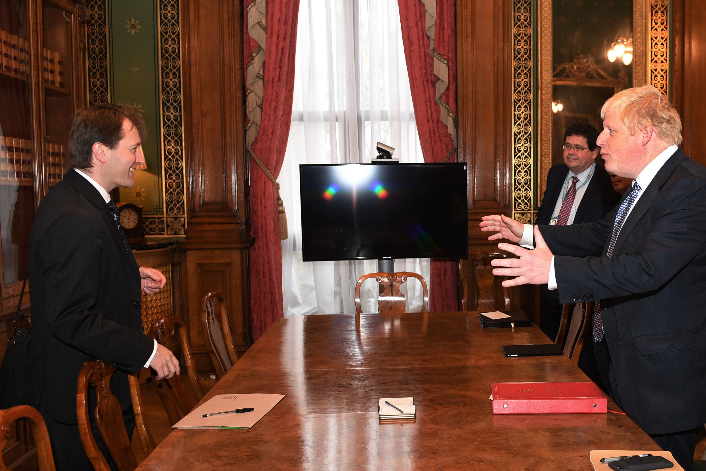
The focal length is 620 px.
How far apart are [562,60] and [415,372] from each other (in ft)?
12.7

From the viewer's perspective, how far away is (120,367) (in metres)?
1.92

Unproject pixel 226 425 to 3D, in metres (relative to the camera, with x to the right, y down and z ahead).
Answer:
(-0.34, 0.51, 1.67)

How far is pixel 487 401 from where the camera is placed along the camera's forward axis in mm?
1808

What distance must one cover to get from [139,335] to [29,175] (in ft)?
6.24

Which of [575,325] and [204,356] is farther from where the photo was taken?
[204,356]

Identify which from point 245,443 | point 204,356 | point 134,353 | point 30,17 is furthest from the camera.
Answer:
point 204,356

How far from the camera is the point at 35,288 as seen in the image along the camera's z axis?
1987 mm

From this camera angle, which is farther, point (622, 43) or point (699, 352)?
point (622, 43)

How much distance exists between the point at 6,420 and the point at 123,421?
0.50 metres

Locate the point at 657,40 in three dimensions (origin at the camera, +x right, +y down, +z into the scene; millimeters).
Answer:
(2565, -1643, 5129)

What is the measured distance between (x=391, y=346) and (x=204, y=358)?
2797 millimetres

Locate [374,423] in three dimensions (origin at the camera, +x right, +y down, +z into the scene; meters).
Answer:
(0.06, 0.51, 1.67)

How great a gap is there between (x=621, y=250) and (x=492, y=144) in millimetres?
2984

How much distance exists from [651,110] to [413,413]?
1269mm

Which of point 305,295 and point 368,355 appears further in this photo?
point 305,295

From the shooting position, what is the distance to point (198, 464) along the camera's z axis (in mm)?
1450

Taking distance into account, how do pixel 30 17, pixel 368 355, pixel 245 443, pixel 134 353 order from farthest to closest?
1. pixel 30 17
2. pixel 368 355
3. pixel 134 353
4. pixel 245 443

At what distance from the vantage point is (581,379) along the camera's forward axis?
6.51 feet

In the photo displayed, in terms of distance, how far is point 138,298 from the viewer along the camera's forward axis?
2.22m

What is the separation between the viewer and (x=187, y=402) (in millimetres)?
2132

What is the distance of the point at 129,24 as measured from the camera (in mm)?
4923

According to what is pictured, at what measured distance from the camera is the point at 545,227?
2942mm
